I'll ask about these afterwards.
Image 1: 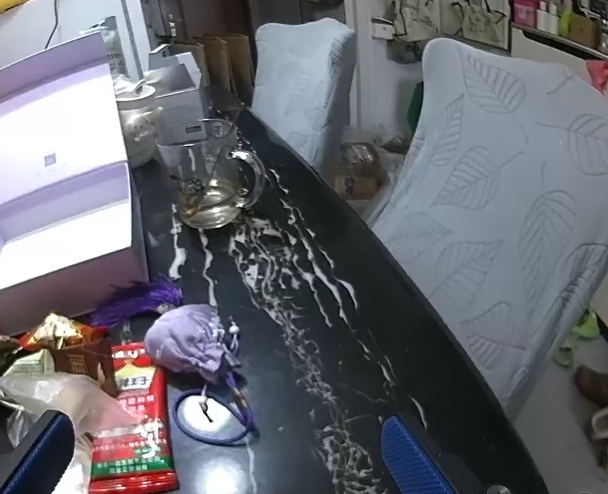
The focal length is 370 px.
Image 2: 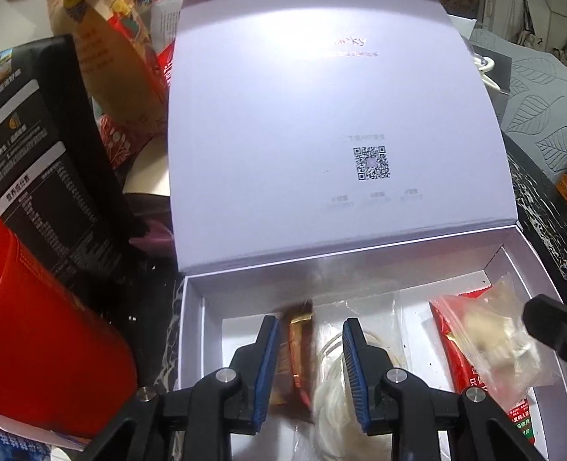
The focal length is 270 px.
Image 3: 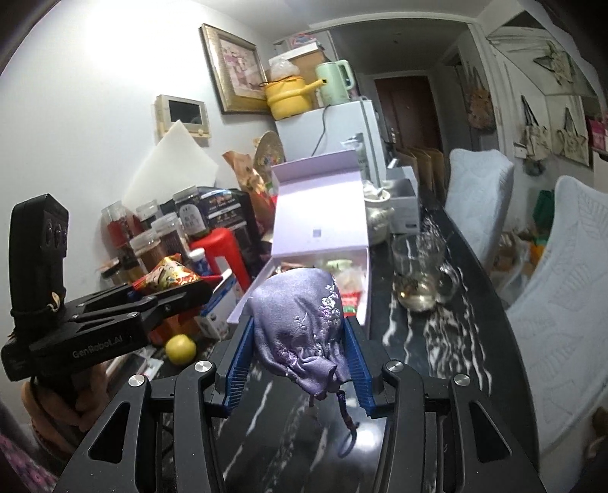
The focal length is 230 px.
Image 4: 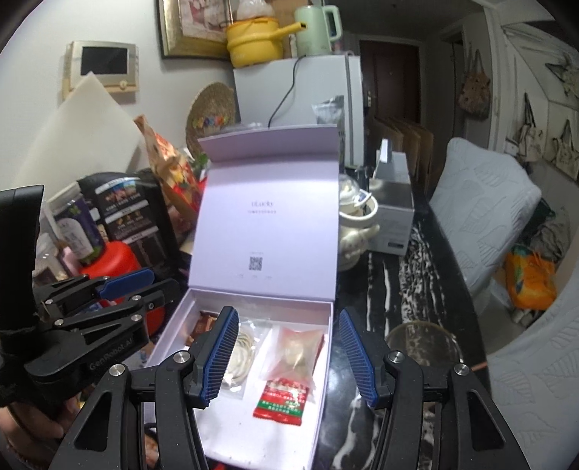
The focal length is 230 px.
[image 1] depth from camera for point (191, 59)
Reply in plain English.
That's 29.1 in.
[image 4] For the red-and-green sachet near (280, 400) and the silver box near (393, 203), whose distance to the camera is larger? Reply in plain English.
It's the silver box.
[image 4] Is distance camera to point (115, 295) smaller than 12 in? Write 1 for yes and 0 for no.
1
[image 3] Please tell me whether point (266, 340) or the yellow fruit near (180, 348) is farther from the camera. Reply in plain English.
The yellow fruit near (180, 348) sits farther back.
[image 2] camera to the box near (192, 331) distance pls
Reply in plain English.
Roughly 5.0 in.
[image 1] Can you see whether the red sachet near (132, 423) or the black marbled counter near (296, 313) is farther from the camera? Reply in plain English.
The black marbled counter is further away.
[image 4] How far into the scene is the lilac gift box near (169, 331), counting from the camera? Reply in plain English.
10.9 in, roughly.
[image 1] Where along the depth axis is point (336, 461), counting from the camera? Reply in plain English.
8.2 in.
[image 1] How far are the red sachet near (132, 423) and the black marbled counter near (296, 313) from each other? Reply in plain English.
Close to 6.3 in.
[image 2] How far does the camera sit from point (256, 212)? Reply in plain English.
Estimated at 5.4 in.
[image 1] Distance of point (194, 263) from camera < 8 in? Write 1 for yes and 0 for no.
0
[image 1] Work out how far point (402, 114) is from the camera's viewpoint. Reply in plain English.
Depth: 86.5 in.
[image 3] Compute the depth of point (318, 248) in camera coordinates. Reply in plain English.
19.9 in from the camera.
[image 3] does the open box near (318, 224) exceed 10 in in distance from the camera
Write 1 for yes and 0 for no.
1
